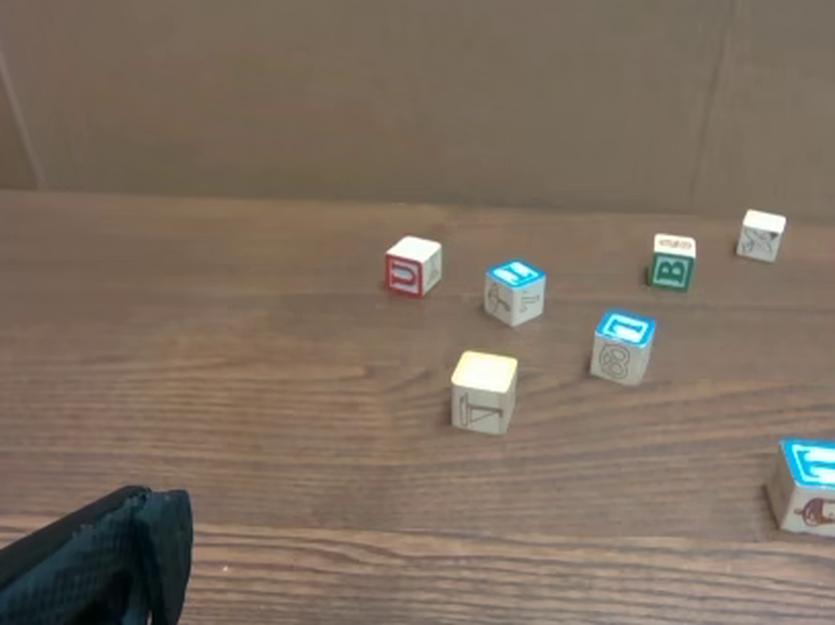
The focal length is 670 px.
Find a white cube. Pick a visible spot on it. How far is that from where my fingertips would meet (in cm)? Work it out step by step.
Where the fingertips would meet: at (485, 526), depth ≈ 9.5 cm
White cube: at (515, 279), depth ≈ 43.8 cm
Ahead = object depth - fingertip depth = 43.8 - 9.5 = 34.3 cm
Right of the fingertips ≈ 1.6 cm
Down from the fingertips ≈ -4.1 cm
Total distance = √(ahead² + right² + down²) = √(34.3² + 1.6² + (-4.1)²) = 34.6 cm
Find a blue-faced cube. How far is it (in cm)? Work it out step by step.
Pixel: (815, 482)
Edge pixels: (809, 531), (820, 442)
Apparent span = √((820 - 809)² + (531 - 442)²) = 90 px
Real span ≈ 4.1 cm
Depth = focal length · real span / apparent span = 670 · 4.1 / 90 = 30.5 cm
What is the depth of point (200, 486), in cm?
31.5
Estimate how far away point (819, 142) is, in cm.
58.8
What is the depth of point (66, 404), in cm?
36.3
